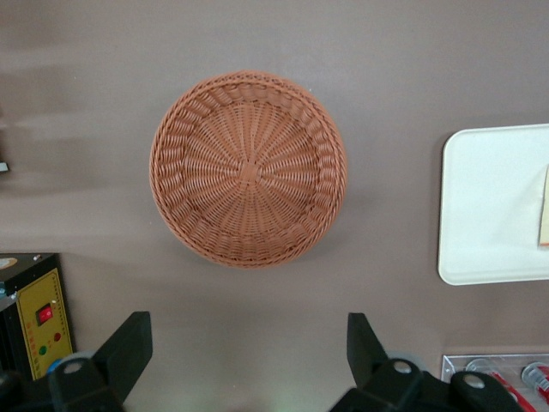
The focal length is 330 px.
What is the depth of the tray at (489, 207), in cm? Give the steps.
Real size ≈ 26.7 cm
Edge pixels: (493, 128), (493, 282)
Size in pixels = 282 - 128 = 154 px
Depth = focal length × real size / size in pixels = 330 × 26.7 / 154 = 57.2 cm
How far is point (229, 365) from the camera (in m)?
0.636
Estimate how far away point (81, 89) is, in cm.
52.1
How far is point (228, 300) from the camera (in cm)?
60.4
